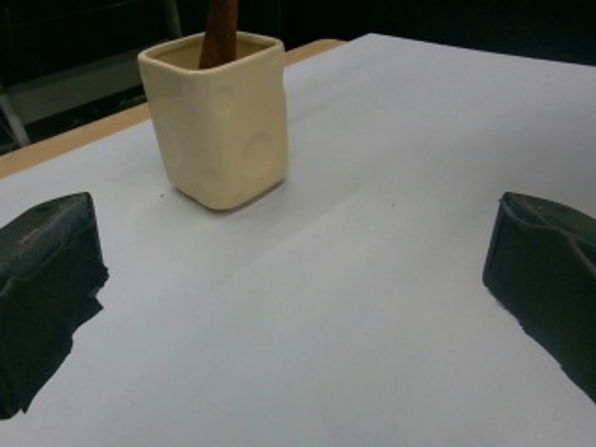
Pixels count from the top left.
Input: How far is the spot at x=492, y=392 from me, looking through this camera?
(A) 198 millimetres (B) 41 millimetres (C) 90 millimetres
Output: (A) 198 millimetres
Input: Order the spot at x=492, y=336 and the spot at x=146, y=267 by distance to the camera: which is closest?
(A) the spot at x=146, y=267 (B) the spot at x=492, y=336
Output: (B) the spot at x=492, y=336
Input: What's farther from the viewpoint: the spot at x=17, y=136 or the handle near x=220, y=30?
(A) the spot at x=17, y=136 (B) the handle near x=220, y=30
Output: (A) the spot at x=17, y=136
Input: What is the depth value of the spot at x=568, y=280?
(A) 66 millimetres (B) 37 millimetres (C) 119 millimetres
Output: (A) 66 millimetres
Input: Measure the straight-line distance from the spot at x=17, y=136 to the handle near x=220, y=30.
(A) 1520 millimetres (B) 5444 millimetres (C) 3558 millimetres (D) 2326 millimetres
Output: (A) 1520 millimetres
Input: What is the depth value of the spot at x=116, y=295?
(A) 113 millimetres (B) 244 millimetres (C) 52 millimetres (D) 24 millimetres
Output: (B) 244 millimetres
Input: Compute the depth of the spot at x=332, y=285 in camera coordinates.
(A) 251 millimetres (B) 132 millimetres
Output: (A) 251 millimetres
